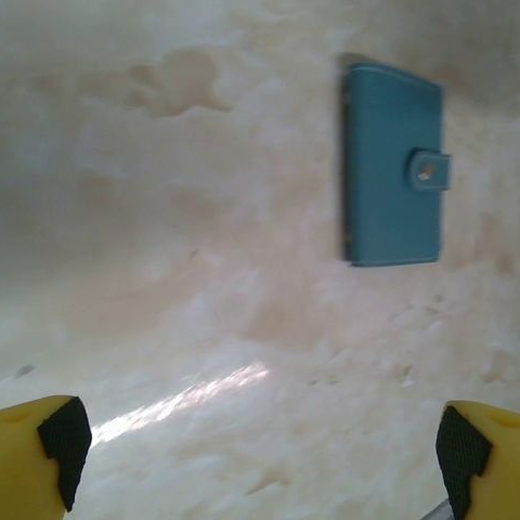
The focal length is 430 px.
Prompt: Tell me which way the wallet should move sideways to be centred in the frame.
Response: left

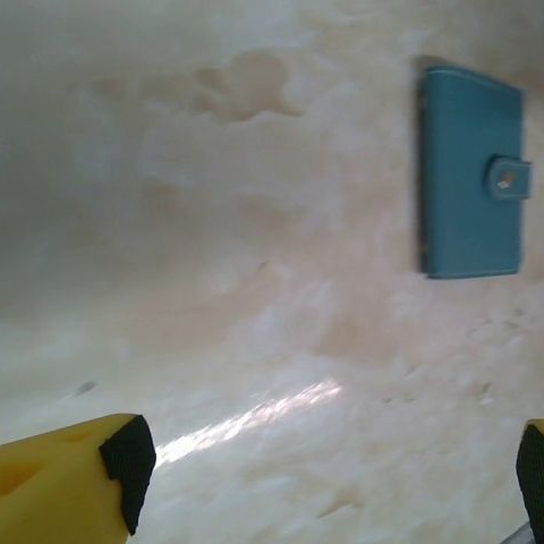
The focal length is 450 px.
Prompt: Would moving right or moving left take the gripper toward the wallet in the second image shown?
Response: right

